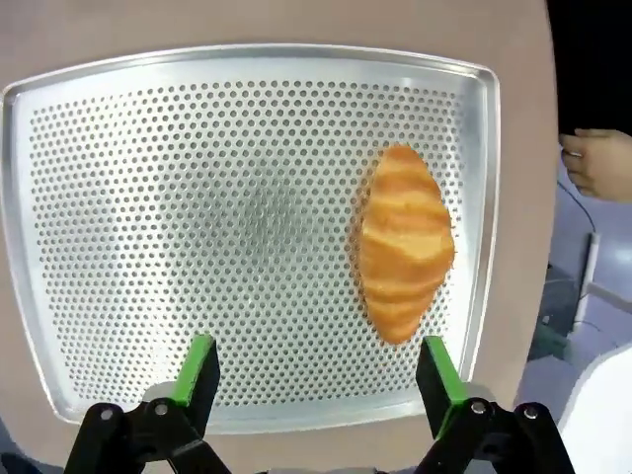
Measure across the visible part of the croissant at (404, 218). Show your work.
True size ≈ 14.2 cm
Edges: (404, 145), (404, 342)
Size in the image = 342 - 145 = 197 px
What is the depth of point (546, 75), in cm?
26.2
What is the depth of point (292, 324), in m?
0.274
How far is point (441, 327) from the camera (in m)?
0.297
